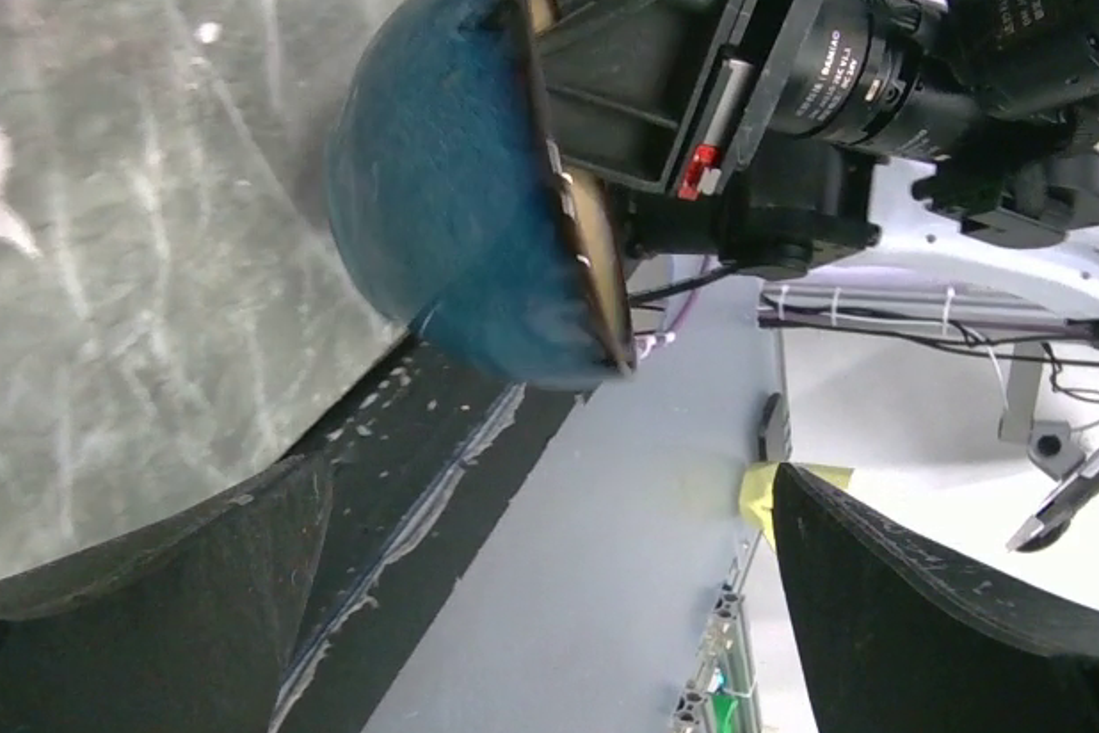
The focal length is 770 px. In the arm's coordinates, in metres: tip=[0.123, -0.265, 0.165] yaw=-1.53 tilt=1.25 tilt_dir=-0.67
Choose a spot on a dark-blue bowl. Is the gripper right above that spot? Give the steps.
Dark-blue bowl: pixel (468, 226)
Going straight down, the gripper lands at: (86, 422)
Error right in the image ≈ 0.014 m
Error up in the image ≈ 0.050 m
Image right, in the arm's axes = (cos(yaw), sin(yaw)) = (cos(-1.53), sin(-1.53)) = (0.041, -0.999)
Image up, in the arm's axes = (-sin(yaw), cos(yaw)) = (0.999, 0.041)
Move = error right × image right + error up × image up = 0.014 × (0.041, -0.999) + 0.050 × (0.999, 0.041) = (0.051, -0.012) m
Goal = tip + move = (0.123, -0.265) + (0.051, -0.012) = (0.174, -0.277) m
Length of the move = √(0.051² + (-0.012)²) = 0.052 m
Lined up (within 0.02 m)? 0.052 ≥ 0.02, so no
